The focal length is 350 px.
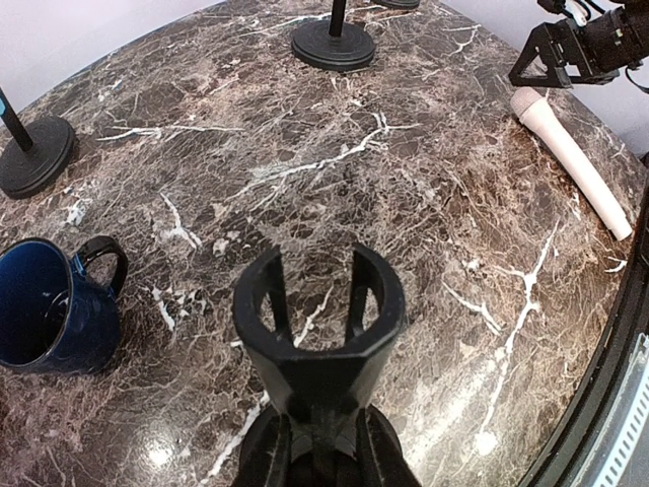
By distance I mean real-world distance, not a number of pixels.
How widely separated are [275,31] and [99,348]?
1.457ft

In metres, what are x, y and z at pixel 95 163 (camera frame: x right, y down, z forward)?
(-0.232, -0.085, 0.310)

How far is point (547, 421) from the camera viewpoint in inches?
9.34

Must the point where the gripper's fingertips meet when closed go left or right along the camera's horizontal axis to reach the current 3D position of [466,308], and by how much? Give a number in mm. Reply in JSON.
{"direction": "right", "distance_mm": 128}

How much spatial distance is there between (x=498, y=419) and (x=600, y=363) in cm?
14.7

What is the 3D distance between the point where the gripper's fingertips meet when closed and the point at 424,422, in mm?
185

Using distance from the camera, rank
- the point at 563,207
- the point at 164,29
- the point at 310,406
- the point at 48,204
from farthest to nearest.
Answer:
1. the point at 164,29
2. the point at 563,207
3. the point at 48,204
4. the point at 310,406

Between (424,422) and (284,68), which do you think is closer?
(424,422)

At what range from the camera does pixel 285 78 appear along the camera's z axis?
1.249 ft

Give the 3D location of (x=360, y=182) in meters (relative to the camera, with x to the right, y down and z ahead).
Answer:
(0.042, -0.059, 0.324)

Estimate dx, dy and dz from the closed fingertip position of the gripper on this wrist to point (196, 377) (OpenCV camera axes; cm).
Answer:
(-9.2, 4.5, 14.5)

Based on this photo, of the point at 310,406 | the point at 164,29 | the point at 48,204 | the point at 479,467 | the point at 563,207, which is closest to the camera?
the point at 310,406

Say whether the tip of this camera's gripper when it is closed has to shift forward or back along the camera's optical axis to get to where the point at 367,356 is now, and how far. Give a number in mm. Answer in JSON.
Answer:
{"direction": "back", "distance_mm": 23}

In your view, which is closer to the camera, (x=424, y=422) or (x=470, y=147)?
(x=424, y=422)

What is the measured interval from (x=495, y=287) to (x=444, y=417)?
0.126 meters

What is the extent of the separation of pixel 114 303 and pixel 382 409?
0.732ft

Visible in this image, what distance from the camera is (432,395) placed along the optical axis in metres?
0.246

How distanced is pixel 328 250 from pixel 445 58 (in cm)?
36.4

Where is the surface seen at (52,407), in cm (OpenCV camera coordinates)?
(-21.9, 13.4, 20.9)

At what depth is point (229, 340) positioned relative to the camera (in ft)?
0.827

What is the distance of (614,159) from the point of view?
0.399m

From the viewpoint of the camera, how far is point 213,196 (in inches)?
11.96

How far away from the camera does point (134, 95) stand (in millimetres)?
355

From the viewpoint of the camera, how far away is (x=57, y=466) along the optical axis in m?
0.188

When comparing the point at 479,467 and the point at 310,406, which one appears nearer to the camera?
the point at 310,406

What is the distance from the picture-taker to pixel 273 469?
6.4cm

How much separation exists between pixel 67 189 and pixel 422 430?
399mm
